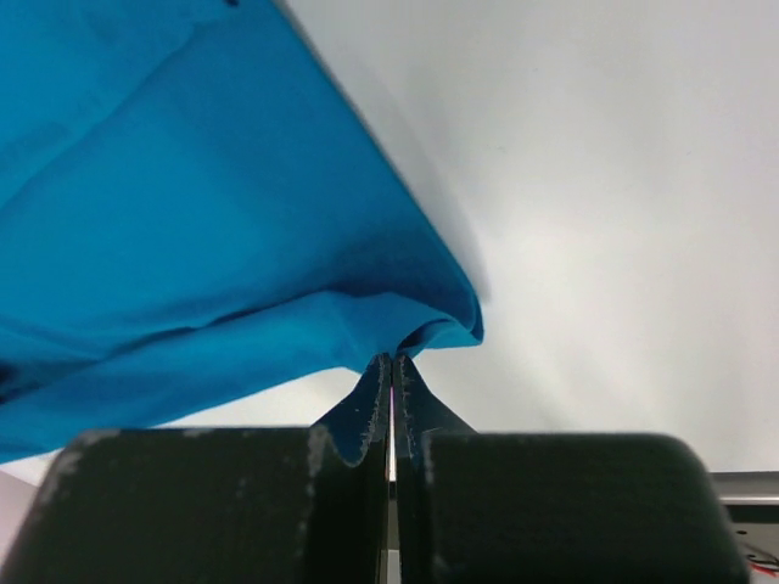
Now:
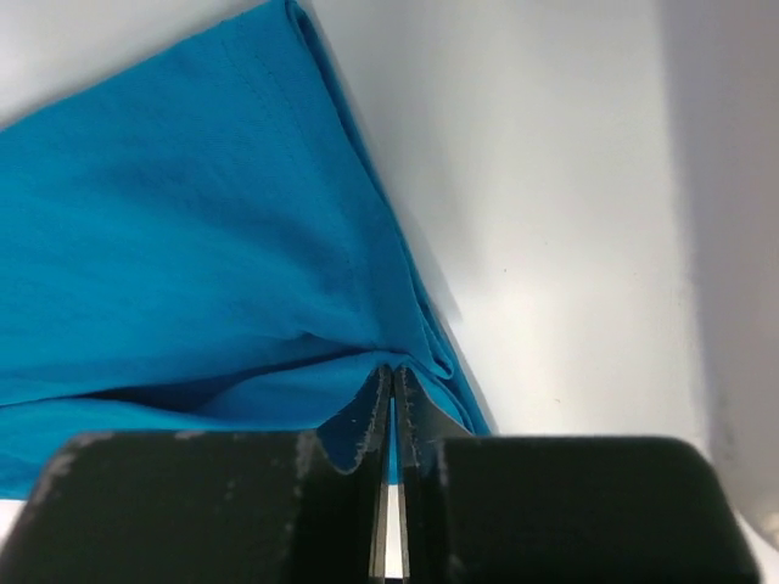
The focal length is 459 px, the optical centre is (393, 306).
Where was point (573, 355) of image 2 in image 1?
[532, 111]
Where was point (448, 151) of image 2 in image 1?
out of view
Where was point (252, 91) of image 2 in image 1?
out of view
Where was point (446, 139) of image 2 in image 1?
out of view
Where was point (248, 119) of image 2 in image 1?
out of view
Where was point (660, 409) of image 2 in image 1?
[683, 201]
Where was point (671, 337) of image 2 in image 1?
[668, 46]
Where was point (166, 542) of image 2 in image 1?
on the gripper
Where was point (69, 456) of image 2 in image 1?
on the gripper
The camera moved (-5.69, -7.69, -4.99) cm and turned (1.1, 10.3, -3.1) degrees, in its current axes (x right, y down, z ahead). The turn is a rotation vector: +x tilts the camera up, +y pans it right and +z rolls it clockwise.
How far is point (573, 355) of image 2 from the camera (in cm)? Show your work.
In image 1: (532, 111)
Lens distortion: small
With the camera's turn undone = (532, 111) rotated by (-1.1, -10.3, 3.1) degrees = (455, 134)
Disparity in y = 134 − 355 = -221 px
Pixels from centre = 134 − 306 = -172 px
Depth = (focal length × move down − pixels from centre × move ahead) / disparity = (459 × (-7.69) − (-172) × (-4.99)) / (-221) = (-3529.71 − 858.28) / (-221) = -4387.99 / (-221) = 19.9 cm
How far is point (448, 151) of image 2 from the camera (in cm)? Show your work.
In image 1: out of view, so can't triangulate
Depth by eye ≈ 14.4 cm
